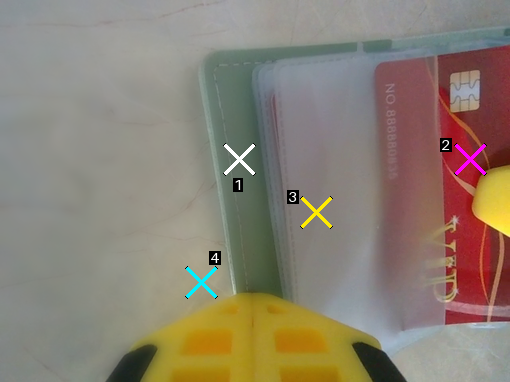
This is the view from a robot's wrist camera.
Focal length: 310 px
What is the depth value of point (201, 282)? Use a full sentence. From the look of it, point (201, 282) is 9.1 cm from the camera.
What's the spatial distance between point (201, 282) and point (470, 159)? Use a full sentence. The segment joining point (201, 282) and point (470, 159) has a length of 8.9 cm.
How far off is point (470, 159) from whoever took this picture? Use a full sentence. From where the picture was taken, point (470, 159) is about 9.4 cm away.
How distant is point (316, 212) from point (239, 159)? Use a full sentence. In the real scene, point (239, 159) and point (316, 212) are separated by 2.7 cm, point to point.
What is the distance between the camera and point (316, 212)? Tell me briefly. Measured from the camera, point (316, 212) is 9.0 cm away.
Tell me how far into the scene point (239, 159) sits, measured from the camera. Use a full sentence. The distance between the camera and point (239, 159) comes out to 8.5 cm.
